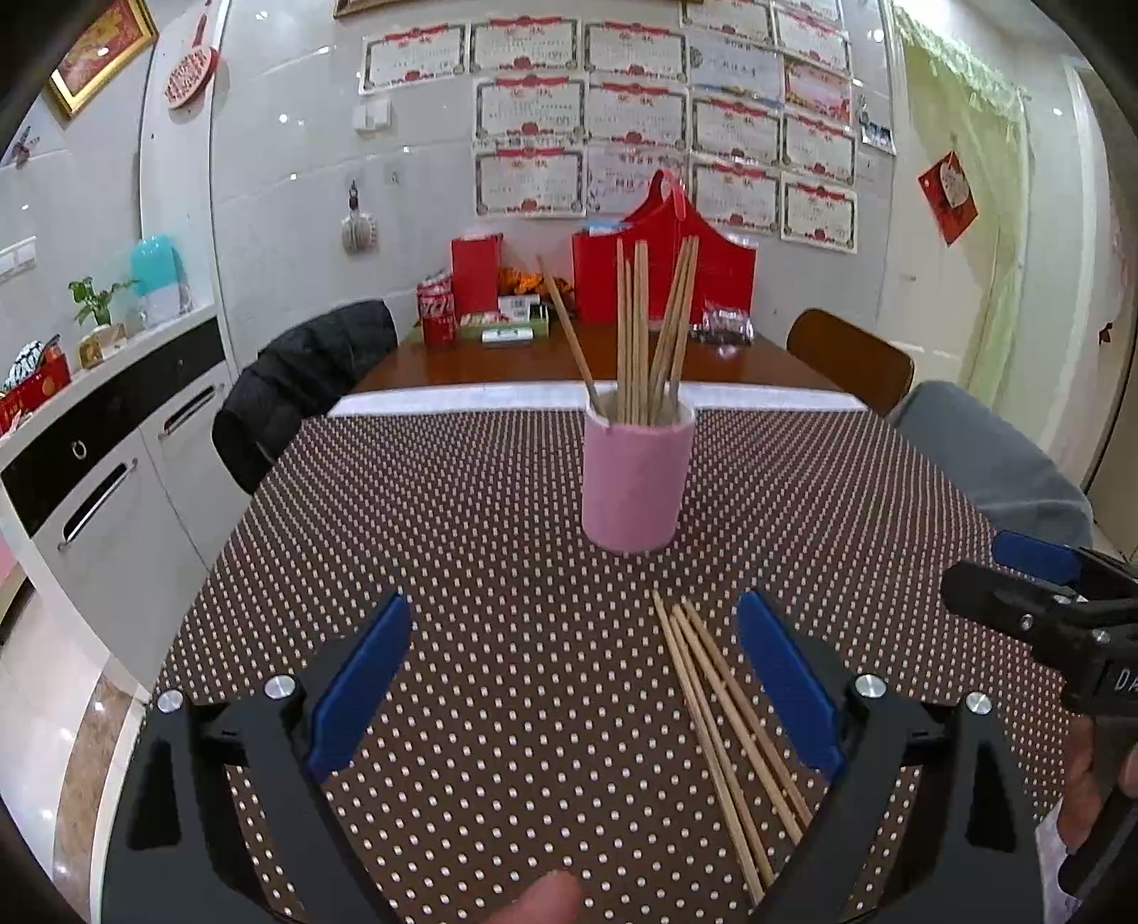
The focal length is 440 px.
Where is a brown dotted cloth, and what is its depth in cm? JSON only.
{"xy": [531, 739], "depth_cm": 21.0}
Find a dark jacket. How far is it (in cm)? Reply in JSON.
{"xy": [318, 360], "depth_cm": 63.2}
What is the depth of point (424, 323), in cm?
75.2
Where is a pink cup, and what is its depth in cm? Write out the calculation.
Location: (634, 479)
Edges: (583, 476), (685, 479)
Size in the image = √((685 - 583)² + (479 - 476)²) = 102 px
Real size ≈ 7.5 cm
Distance = focal length · real size / size in the image = 440 · 7.5 / 102 = 32.4 cm
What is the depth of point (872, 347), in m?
0.75
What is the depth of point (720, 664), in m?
0.24
